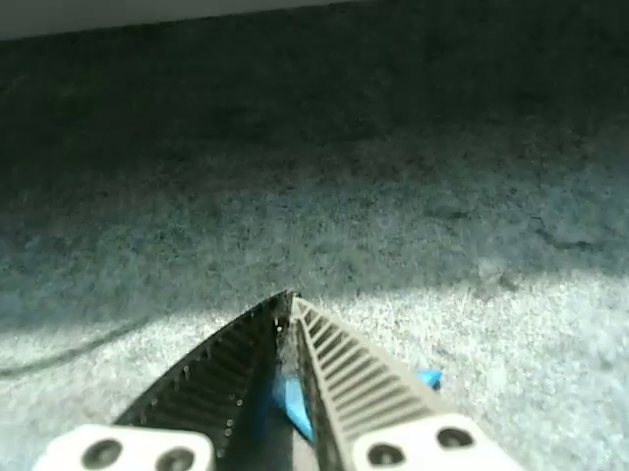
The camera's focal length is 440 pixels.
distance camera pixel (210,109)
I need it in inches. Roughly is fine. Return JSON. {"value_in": 6}
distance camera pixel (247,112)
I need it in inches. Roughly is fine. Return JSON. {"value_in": 6}
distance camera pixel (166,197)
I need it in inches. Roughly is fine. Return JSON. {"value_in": 6}
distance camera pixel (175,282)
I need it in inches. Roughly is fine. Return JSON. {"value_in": 5}
